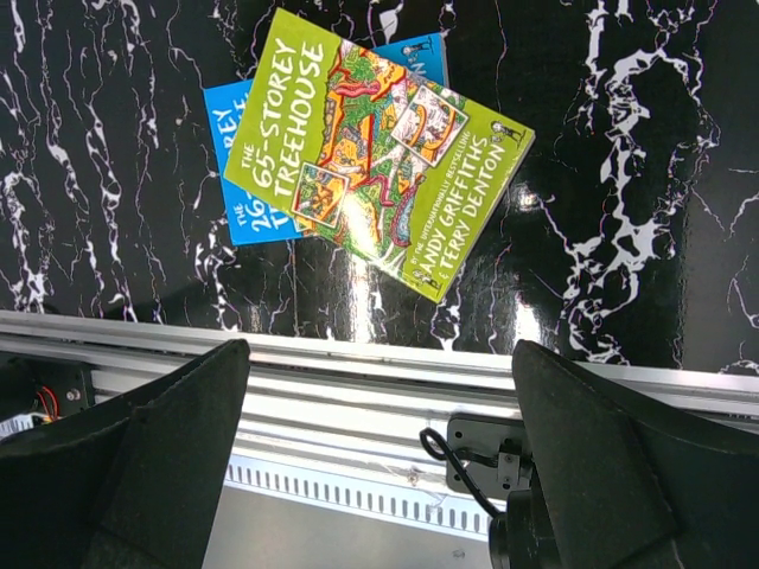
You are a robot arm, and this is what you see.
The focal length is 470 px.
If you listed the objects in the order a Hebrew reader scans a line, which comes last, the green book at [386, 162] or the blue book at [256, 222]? The blue book
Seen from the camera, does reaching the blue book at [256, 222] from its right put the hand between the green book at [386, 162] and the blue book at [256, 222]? Yes
